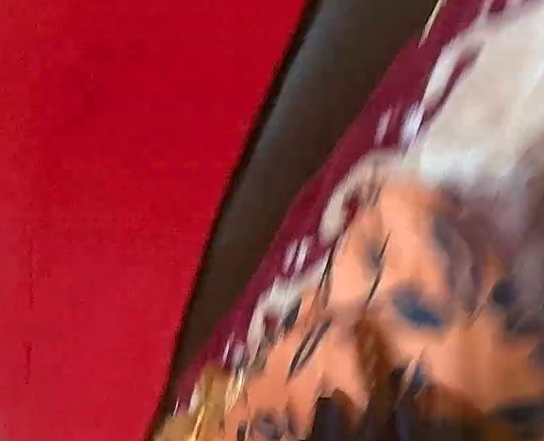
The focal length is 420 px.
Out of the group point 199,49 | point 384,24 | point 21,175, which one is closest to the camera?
point 384,24

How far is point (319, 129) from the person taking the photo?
324 mm

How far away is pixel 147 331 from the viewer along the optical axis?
46.0cm

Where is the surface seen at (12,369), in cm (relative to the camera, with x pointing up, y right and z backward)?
(-22.9, -47.9, -60.8)

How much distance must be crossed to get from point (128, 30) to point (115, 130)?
100 mm

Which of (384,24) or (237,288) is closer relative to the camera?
(384,24)

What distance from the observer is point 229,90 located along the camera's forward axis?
34.8cm

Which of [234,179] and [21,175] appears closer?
[234,179]

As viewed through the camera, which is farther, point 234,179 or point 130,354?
point 130,354

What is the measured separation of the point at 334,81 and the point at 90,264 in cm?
34.0

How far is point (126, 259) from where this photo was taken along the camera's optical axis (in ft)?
1.444

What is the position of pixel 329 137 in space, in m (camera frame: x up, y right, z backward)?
(0.066, 0.044, -0.325)

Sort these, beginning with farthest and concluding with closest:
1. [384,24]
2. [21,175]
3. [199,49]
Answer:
[21,175]
[199,49]
[384,24]

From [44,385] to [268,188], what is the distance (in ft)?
1.733

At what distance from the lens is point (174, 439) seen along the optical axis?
325mm

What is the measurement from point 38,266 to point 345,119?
1.432ft

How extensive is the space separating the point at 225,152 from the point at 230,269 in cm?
10.7

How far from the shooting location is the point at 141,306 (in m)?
0.452

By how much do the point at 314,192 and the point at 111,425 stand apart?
1.597 feet

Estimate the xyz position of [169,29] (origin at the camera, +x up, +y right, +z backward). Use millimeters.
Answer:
(178, -101, -352)

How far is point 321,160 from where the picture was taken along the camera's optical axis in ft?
1.092

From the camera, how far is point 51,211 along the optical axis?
18.30 inches

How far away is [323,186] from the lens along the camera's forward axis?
0.294 m
